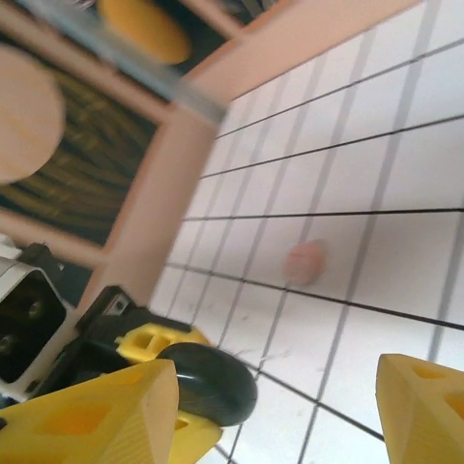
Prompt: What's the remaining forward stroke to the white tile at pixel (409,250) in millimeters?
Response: 243

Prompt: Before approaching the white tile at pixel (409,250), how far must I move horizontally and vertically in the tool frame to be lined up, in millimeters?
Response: right: 129, then down: 98

